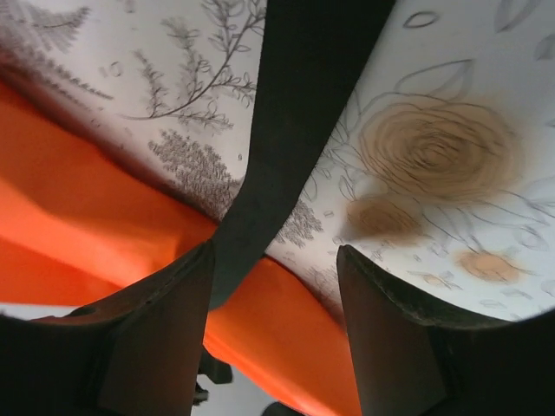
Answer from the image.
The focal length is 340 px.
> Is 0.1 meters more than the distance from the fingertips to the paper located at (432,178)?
Yes.
